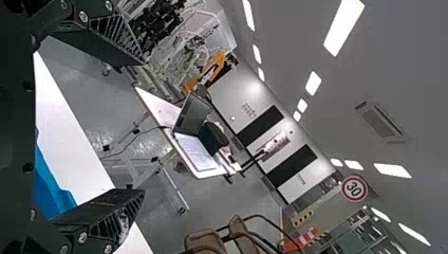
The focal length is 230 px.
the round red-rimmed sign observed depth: 4.27 metres
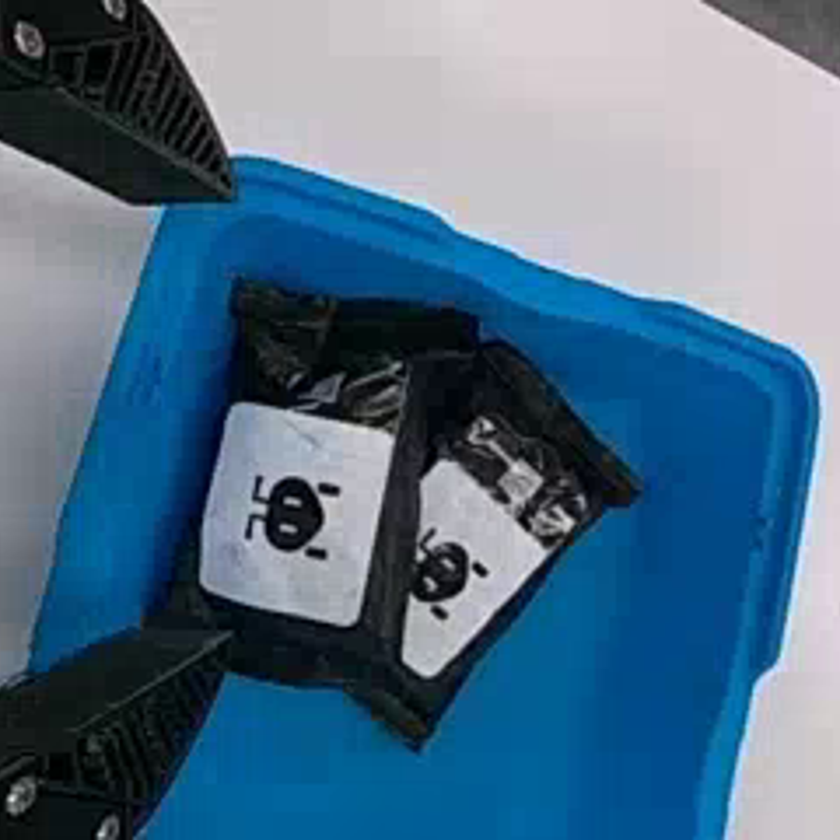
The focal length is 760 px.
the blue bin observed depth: 0.33 metres
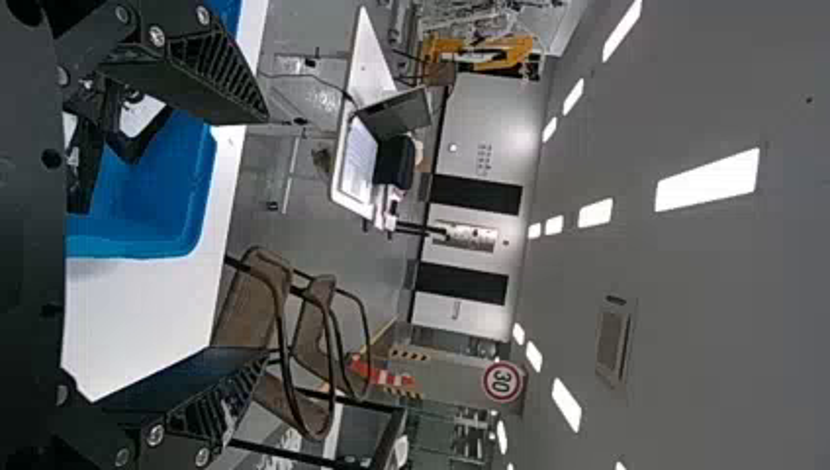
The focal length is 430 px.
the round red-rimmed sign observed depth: 4.83 metres
